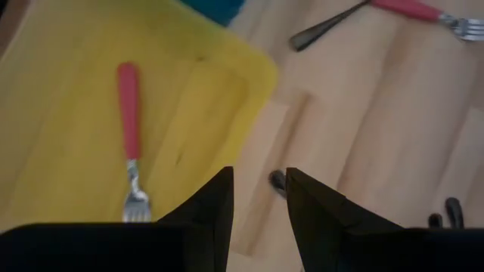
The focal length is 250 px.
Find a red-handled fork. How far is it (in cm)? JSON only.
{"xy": [467, 27], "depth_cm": 31.3}
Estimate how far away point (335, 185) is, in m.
0.294
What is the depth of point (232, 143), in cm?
27.0
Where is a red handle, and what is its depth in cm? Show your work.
Position in the image: (126, 68)
Endpoints: (127, 62), (131, 158)
Size in pixels = √((131 − 127)² + (158 − 62)²) = 96 px
Real size ≈ 9.6 cm
Depth = focal length × real size / size in pixels = 250 × 9.6 / 96 = 25.0 cm
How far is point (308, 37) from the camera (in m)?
0.278
